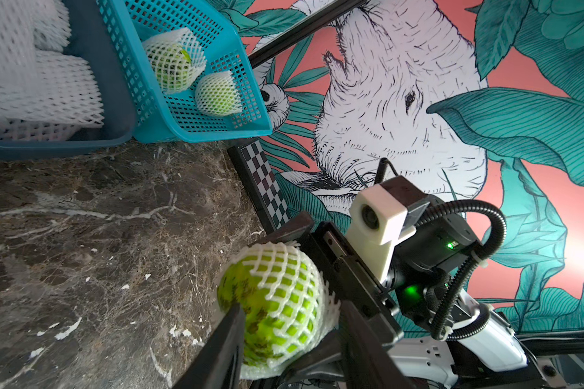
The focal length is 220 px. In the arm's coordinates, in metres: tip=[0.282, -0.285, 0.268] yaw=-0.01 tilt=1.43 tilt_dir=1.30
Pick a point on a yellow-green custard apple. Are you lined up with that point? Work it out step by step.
Yellow-green custard apple: at (271, 297)
Where the gripper would land if lowered straight down: (15, 368)
Gap right in the image ≈ 0.031 m
Gap up in the image ≈ 0.021 m
Image right, in the arm's axes = (cos(yaw), sin(yaw)) = (cos(-0.01), sin(-0.01)) = (1.000, -0.010)
Image up, in the arm's axes = (-sin(yaw), cos(yaw)) = (0.010, 1.000)
Move = gap right × image right + gap up × image up = 0.031 × (1.000, -0.010) + 0.021 × (0.010, 1.000) = (0.031, 0.021) m
New position = tip + move = (0.282, -0.285) + (0.031, 0.021) = (0.313, -0.264) m
Length of the move = √(0.031² + 0.021²) = 0.037 m
Lined up (within 0.02 m)? 0.037 ≥ 0.02, so no
